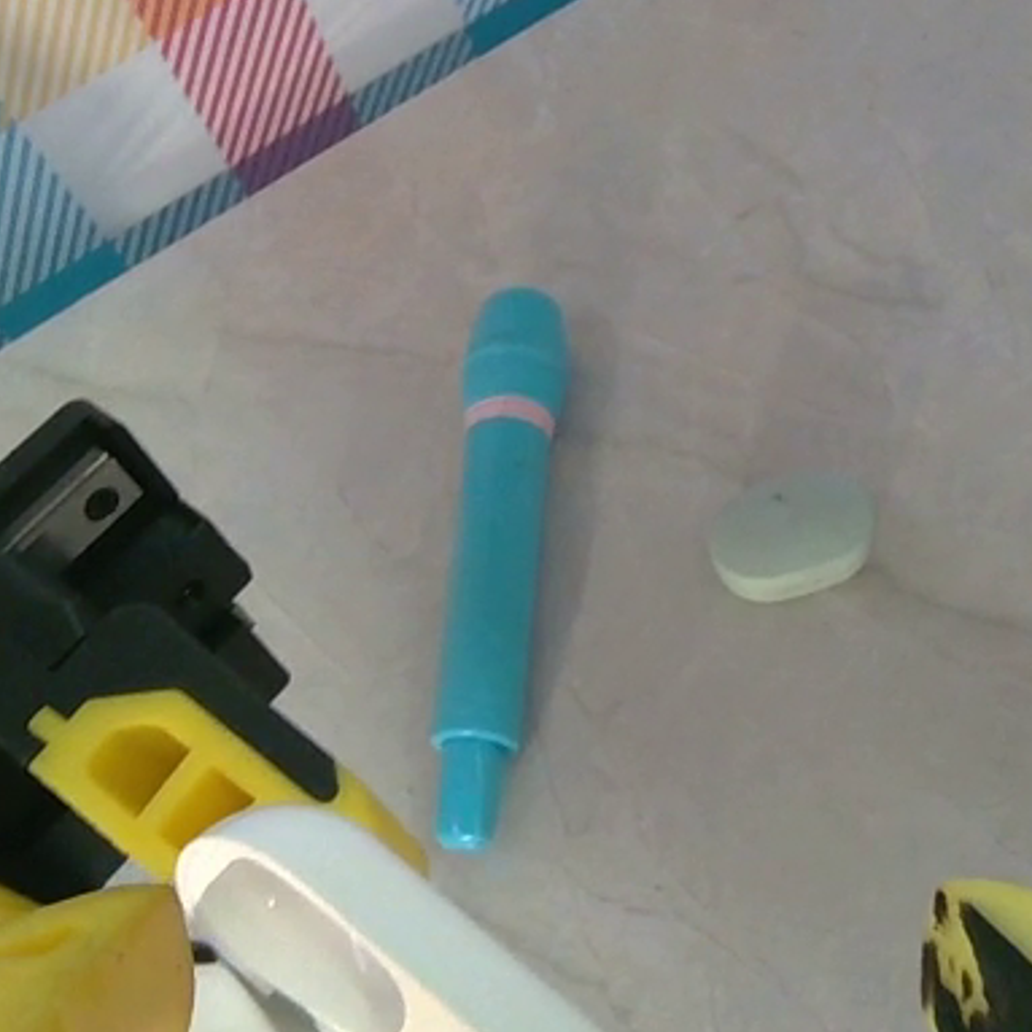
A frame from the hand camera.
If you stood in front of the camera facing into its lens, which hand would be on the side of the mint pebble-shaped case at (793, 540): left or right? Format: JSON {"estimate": "left"}
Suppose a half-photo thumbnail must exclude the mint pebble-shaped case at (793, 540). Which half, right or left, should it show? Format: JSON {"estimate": "left"}
